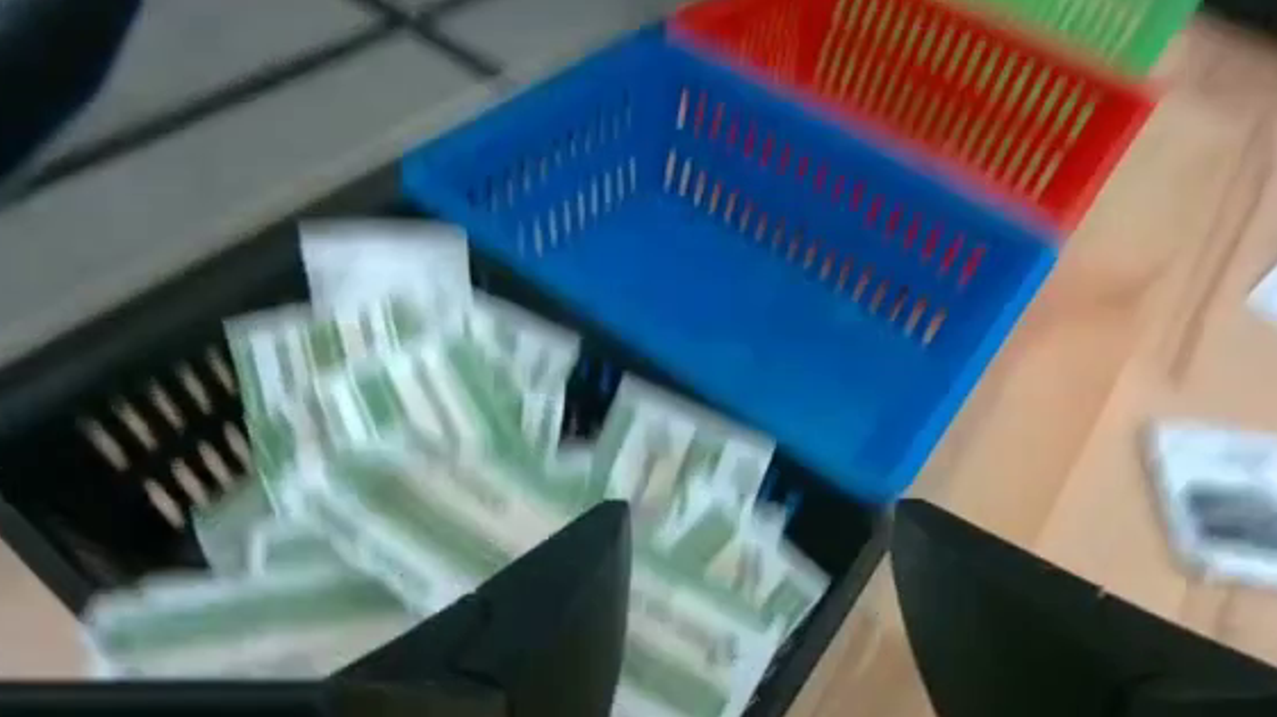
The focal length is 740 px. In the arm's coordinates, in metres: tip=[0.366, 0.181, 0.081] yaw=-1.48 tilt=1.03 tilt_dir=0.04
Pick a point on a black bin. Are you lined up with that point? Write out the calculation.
Black bin: pixel (80, 495)
Where the gripper would land if lowered vertically: (742, 619)
Error right in the image ≈ -0.138 m
Error up in the image ≈ 0.030 m
Image right, in the arm's axes = (cos(yaw), sin(yaw)) = (cos(-1.48), sin(-1.48)) = (0.091, -0.996)
Image up, in the arm's axes = (-sin(yaw), cos(yaw)) = (0.996, 0.091)
Move = error right × image right + error up × image up = -0.138 × (0.091, -0.996) + 0.030 × (0.996, 0.091) = (0.017, 0.140) m
Target = tip + move = (0.366, 0.181) + (0.017, 0.140) = (0.383, 0.321) m
Length of the move = √(0.017² + 0.140²) = 0.141 m
Lined up (within 0.02 m)? 0.141 ≥ 0.02, so no
